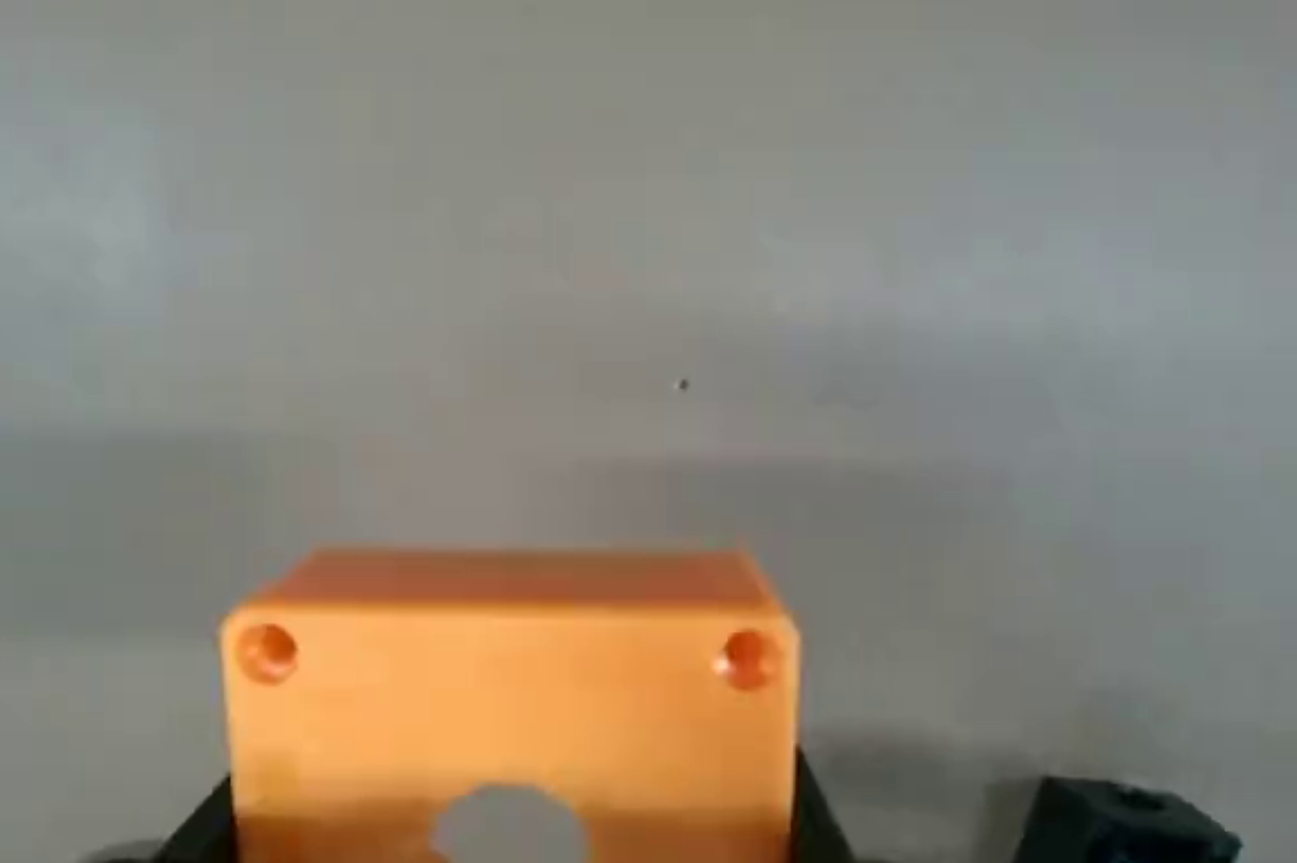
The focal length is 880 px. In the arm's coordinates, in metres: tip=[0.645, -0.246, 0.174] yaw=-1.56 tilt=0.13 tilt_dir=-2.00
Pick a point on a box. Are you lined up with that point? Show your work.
Box: at (509, 685)
Going straight down, the gripper lands at: (531, 766)
Gap right in the picture ≈ -0.004 m
Gap up in the picture ≈ 0.031 m
Picture right, in the arm's axes = (cos(yaw), sin(yaw)) = (cos(-1.56), sin(-1.56)) = (0.011, -1.000)
Picture up, in the arm's axes = (-sin(yaw), cos(yaw)) = (1.000, 0.011)
Move = gap right × picture right + gap up × picture up = -0.004 × (0.011, -1.000) + 0.031 × (1.000, 0.011) = (0.031, 0.004) m
Goal = tip + move = (0.645, -0.246) + (0.031, 0.004) = (0.676, -0.242) m
Distance to move = √(0.031² + 0.004²) = 0.031 m
Lined up (within 0.02 m)? 0.031 ≥ 0.02, so no
